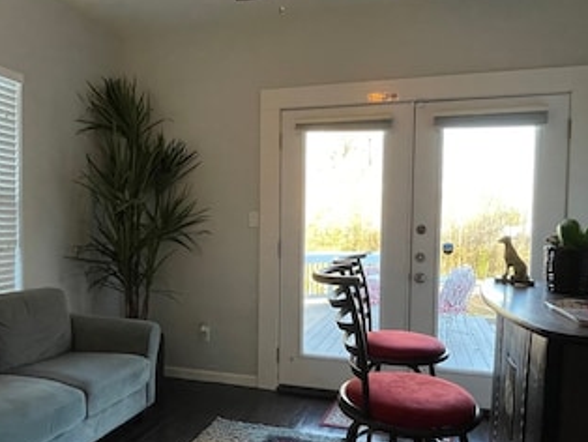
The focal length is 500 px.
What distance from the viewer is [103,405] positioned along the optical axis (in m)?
2.53

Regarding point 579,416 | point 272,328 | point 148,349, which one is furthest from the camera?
point 272,328

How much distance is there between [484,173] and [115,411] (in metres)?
2.66

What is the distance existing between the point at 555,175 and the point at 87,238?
10.8 ft

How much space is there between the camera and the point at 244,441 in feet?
8.95

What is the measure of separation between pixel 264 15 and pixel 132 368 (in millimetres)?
2579

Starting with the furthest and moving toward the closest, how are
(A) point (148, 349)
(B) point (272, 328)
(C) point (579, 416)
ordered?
1. (B) point (272, 328)
2. (A) point (148, 349)
3. (C) point (579, 416)

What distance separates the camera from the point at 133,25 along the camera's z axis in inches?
154

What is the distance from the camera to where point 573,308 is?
5.00ft

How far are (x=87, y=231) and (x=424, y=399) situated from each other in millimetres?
3083

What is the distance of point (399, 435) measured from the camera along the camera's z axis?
1366 millimetres

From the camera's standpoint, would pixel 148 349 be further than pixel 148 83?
No

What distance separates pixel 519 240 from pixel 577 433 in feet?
7.14

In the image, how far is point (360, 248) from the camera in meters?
3.54

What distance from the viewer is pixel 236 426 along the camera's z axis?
9.65ft

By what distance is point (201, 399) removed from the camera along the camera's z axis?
3.40m

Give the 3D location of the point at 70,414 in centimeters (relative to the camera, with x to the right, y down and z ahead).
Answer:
(-105, 92, 228)

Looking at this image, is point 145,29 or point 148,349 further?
point 145,29

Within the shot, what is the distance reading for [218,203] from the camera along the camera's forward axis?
12.5 ft

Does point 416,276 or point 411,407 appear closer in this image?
point 411,407

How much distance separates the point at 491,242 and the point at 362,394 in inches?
84.9

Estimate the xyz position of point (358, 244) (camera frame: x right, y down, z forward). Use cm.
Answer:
(45, 18, 353)

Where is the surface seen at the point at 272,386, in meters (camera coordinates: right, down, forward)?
(-0.17, 1.24, 3.67)
